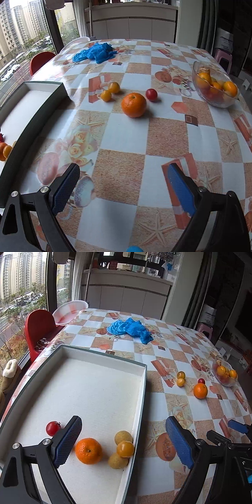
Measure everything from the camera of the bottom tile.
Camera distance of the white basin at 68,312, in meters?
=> 1.083 meters.
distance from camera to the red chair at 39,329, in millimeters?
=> 666 millimeters.
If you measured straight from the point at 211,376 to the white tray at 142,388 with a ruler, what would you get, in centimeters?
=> 29.7 centimeters.
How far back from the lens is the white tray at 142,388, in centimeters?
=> 22.5 centimeters.
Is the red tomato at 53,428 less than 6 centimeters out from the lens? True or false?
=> False.
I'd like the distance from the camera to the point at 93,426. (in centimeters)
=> 17.6 centimeters.
